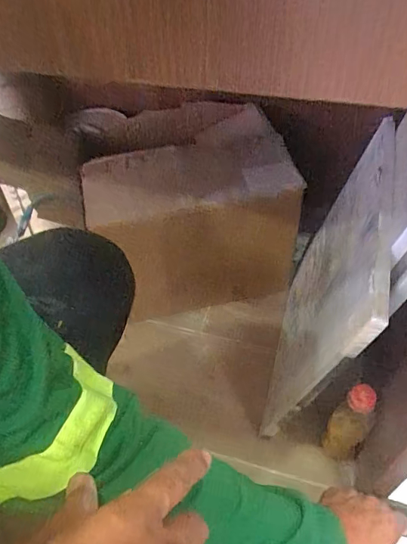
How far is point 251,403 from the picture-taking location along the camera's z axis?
0.70m

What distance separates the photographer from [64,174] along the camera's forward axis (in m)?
0.71

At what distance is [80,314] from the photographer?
52.2 cm

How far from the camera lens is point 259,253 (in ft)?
2.57

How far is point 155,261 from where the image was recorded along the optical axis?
713 mm

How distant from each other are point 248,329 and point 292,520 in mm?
413

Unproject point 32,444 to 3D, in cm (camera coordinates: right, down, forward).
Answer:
(-11.0, 11.1, 28.0)

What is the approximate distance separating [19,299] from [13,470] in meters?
0.12

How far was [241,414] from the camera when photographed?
2.272ft

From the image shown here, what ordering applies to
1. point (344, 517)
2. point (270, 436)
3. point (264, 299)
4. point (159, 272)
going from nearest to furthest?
point (344, 517)
point (270, 436)
point (159, 272)
point (264, 299)

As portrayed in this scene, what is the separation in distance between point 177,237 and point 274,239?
0.17 meters

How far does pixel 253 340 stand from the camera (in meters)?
0.78

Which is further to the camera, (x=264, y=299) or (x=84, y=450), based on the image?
(x=264, y=299)

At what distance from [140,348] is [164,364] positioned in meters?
0.06

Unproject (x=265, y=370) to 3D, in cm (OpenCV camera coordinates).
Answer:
(10.3, 16.3, 72.5)

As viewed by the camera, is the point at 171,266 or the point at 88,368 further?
the point at 171,266

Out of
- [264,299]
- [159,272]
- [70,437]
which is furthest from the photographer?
[264,299]

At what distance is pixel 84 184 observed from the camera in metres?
0.69

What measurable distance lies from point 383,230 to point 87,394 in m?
0.33

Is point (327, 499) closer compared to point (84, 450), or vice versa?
point (84, 450)

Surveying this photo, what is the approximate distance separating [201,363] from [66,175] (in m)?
0.38

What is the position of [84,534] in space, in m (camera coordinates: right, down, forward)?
(-0.055, 0.122, 0.202)

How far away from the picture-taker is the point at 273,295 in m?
0.84
